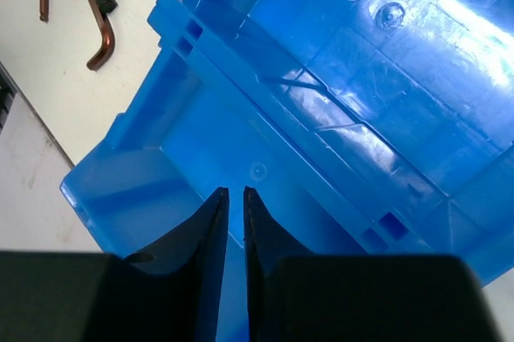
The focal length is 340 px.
With the gripper as reference, the green-marked screwdriver located at (106,2) sits to the left.
The blue bin located at (346,80) is located 143 mm from the end effector's fingertips.
